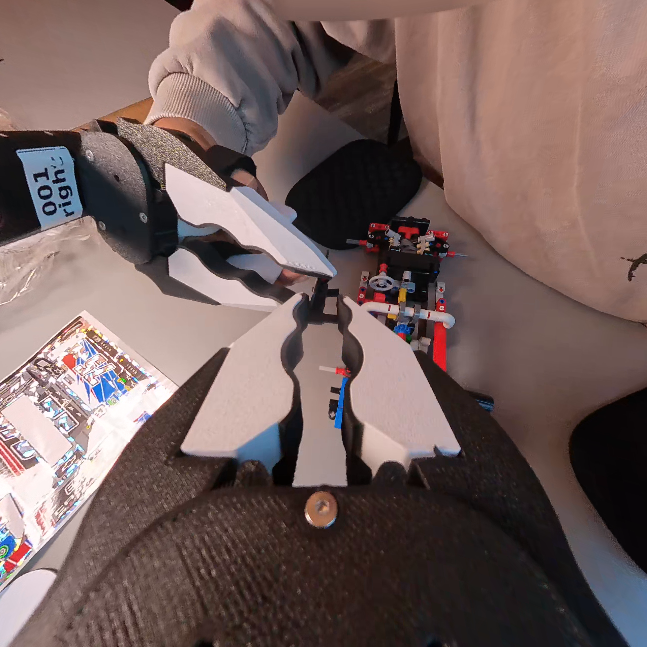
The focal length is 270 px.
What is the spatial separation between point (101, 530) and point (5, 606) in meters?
0.299

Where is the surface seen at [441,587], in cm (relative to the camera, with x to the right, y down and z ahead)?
(1.8, 4.0, 4.1)

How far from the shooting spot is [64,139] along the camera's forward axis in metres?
0.151

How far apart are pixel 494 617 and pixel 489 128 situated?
327 millimetres

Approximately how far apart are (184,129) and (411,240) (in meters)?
0.223

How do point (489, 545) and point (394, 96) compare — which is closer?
point (489, 545)

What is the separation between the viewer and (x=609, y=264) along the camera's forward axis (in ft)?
0.812

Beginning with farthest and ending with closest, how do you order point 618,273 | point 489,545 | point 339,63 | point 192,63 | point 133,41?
point 133,41 → point 339,63 → point 618,273 → point 192,63 → point 489,545

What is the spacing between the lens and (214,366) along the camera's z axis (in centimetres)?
8.8

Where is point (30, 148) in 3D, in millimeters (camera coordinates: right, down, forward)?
(-144, -86, 133)

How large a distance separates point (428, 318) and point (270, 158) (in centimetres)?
34.4

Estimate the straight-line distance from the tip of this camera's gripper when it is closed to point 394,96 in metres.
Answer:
0.774

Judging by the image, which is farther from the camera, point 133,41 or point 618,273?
point 133,41

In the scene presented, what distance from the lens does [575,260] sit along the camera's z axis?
266 mm

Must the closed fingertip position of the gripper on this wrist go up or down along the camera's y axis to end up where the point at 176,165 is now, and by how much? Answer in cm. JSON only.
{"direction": "up", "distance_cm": 6.5}

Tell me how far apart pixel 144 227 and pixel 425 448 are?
0.601 ft

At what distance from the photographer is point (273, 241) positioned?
0.136 metres

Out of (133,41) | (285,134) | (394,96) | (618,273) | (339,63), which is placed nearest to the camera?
(618,273)

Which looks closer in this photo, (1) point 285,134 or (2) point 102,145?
(2) point 102,145

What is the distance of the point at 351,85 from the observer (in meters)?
1.649

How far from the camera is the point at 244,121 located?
249mm

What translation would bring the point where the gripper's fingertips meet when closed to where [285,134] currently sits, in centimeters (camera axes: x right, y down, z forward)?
(-6.0, -28.2, 27.3)

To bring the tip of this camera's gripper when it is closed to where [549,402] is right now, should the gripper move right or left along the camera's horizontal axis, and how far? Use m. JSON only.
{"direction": "right", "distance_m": 0.207}

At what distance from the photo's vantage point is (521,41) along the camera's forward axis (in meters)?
0.196

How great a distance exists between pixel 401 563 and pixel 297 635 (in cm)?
1.8

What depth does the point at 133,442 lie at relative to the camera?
65 millimetres

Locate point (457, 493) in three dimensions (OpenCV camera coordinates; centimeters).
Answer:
(2.8, 3.5, 5.6)
